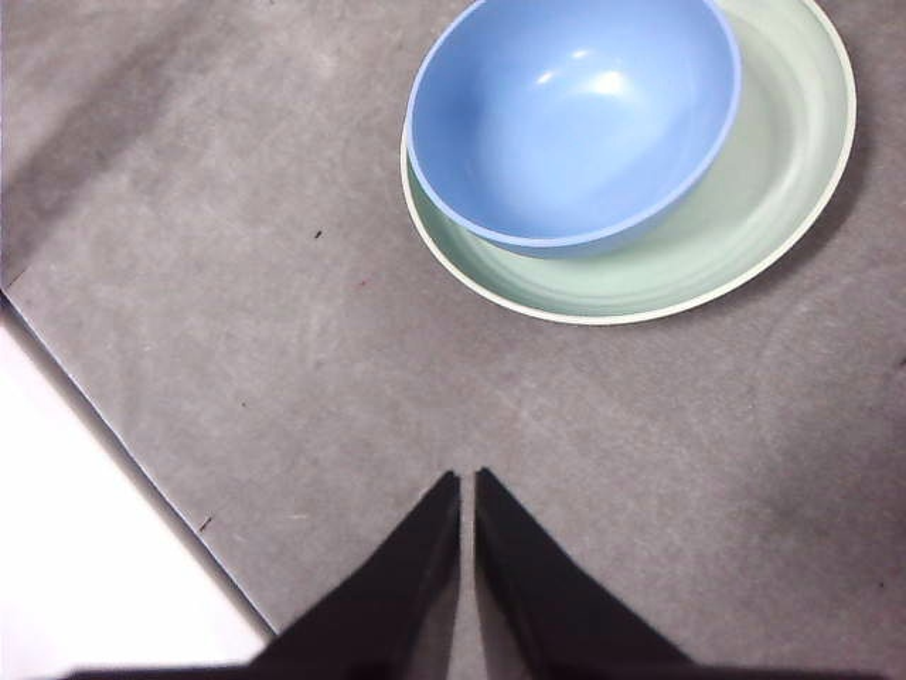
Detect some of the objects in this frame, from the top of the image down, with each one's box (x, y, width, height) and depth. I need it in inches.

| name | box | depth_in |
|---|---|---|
| blue bowl | [405, 0, 335, 256] | 12.5 |
| light green plate | [401, 0, 455, 324] | 11.2 |

